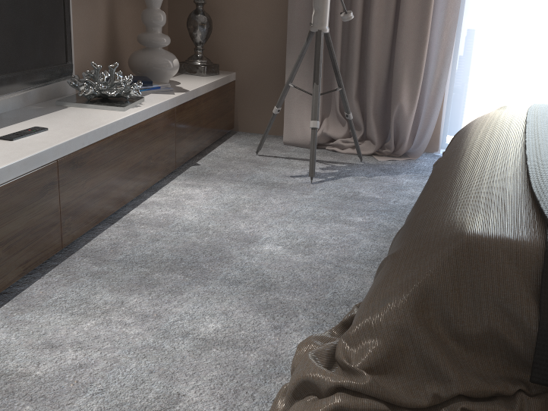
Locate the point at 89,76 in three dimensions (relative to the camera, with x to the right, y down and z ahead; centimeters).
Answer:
(-79, -56, 304)

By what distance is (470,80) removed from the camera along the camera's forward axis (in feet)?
13.3

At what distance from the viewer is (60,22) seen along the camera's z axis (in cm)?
277

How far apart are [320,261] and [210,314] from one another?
573 mm

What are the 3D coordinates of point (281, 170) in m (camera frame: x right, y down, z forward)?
(0.05, -0.19, 3.65)

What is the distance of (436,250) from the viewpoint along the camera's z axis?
117cm

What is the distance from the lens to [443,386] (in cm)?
112

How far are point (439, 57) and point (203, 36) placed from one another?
1426mm

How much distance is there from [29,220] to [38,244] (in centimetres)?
10

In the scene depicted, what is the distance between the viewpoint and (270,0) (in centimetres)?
424

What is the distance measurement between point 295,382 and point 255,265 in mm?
1248

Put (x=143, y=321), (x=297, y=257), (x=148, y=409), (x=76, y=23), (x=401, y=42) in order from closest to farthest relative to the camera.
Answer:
(x=148, y=409) → (x=143, y=321) → (x=297, y=257) → (x=76, y=23) → (x=401, y=42)

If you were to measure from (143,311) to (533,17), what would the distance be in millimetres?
3046

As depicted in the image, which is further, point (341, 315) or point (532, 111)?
point (532, 111)

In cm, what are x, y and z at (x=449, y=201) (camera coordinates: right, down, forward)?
(37, -1, 139)

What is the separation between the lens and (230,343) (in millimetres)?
1868

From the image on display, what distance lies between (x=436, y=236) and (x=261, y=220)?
5.47 feet

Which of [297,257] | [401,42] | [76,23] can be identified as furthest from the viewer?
[401,42]

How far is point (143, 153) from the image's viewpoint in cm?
304

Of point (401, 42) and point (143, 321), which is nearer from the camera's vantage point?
point (143, 321)

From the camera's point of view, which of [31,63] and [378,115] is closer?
[31,63]

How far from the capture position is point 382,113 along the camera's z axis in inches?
162

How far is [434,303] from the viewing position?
113cm
